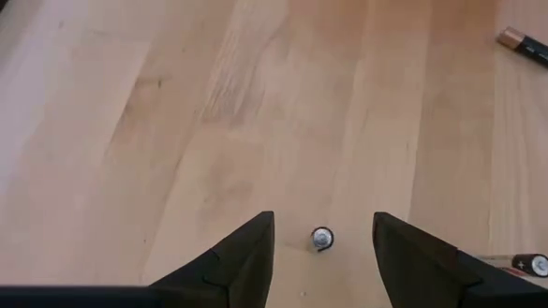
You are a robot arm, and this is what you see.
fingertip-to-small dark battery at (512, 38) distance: 21 centimeters.
